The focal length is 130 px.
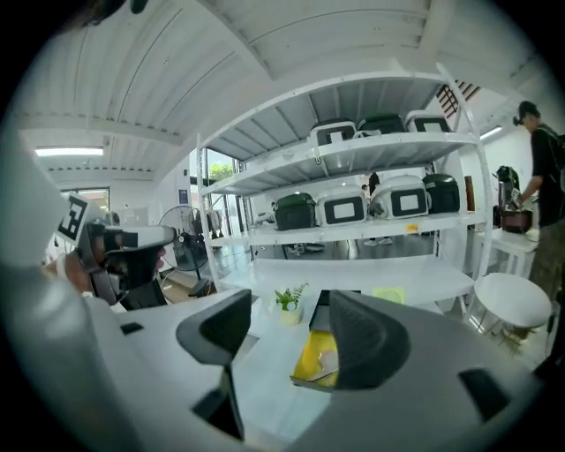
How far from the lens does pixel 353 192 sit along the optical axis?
73.0cm

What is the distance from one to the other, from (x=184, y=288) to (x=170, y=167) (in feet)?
8.693

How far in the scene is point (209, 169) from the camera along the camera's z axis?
4.390m

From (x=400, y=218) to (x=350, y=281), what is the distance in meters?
0.513

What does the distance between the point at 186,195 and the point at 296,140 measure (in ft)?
13.432

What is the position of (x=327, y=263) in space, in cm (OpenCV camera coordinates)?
(37.7, 36.8, 118.3)

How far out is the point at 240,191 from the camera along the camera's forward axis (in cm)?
122.1

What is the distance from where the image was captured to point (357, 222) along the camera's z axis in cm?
74.6

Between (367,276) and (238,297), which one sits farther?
(367,276)

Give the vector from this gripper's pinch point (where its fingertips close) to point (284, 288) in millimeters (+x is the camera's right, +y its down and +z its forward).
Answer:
(-14, 395, 767)

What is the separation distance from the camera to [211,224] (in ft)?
13.625

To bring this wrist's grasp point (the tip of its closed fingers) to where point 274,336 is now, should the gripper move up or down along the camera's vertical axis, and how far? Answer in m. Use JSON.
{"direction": "down", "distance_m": 0.414}

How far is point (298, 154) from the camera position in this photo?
0.637 m

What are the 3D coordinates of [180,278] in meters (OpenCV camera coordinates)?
(-2.355, 1.195, 2.327)

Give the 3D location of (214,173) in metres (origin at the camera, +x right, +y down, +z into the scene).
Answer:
(-2.849, -1.970, 4.564)

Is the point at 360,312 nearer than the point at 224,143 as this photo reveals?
Yes

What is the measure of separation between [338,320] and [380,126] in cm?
92.4

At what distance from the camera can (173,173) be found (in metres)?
3.162

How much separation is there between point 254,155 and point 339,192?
3.596 ft

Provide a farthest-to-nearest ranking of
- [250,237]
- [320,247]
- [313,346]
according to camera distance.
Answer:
[320,247] → [250,237] → [313,346]

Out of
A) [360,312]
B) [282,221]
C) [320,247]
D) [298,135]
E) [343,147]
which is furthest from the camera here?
[320,247]

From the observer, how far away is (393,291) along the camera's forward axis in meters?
0.413

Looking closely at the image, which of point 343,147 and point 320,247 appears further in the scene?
point 320,247

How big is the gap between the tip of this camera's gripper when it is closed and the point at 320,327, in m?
0.479

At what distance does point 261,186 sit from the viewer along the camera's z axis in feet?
3.959

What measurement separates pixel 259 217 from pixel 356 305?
2.601m

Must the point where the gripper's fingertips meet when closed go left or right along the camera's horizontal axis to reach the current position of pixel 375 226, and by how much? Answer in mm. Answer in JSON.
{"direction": "right", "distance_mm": 414}
